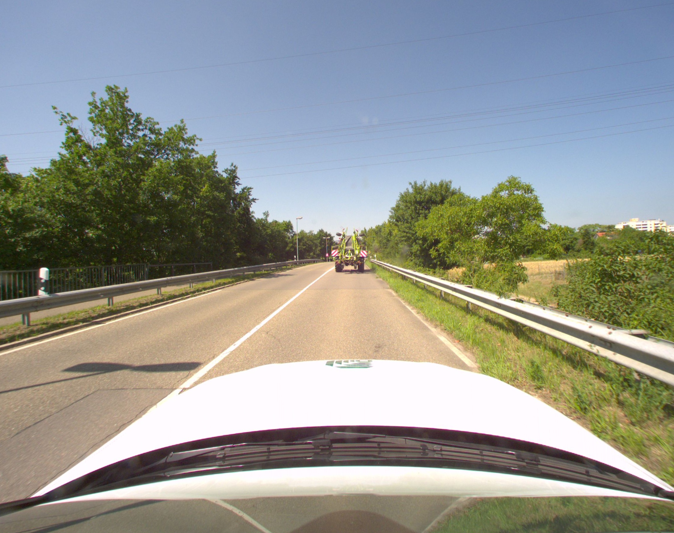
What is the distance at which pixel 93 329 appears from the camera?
6135mm

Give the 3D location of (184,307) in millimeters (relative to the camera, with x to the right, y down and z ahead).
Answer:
(-4436, 1176, 8586)

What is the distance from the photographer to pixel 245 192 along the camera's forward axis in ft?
106

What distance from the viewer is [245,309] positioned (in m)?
8.13

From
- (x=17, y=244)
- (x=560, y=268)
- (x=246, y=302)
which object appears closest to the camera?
(x=560, y=268)

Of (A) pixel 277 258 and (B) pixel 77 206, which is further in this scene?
(A) pixel 277 258

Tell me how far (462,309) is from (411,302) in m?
1.87

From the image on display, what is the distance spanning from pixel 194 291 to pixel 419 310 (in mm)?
8514

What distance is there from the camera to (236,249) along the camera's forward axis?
32.8 m

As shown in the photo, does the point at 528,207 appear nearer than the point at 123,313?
No

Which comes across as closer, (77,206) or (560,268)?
(560,268)

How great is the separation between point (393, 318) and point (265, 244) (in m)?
34.7

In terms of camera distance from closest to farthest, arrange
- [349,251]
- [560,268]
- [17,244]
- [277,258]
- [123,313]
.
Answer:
1. [560,268]
2. [123,313]
3. [17,244]
4. [349,251]
5. [277,258]

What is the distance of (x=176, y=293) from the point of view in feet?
35.0

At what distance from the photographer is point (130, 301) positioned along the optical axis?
30.0 feet

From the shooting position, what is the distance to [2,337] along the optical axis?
17.4 feet

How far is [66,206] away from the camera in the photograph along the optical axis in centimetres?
1221

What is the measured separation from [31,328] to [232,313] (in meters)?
3.71

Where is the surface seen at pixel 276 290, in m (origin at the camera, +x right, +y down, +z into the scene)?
(-2.52, 0.97, 12.12)

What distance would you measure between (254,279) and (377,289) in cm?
831

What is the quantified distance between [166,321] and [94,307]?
2.86 metres

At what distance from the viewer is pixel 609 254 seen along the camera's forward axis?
5.62 meters

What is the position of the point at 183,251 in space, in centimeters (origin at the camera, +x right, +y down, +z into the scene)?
(-1062, -105, 2032)
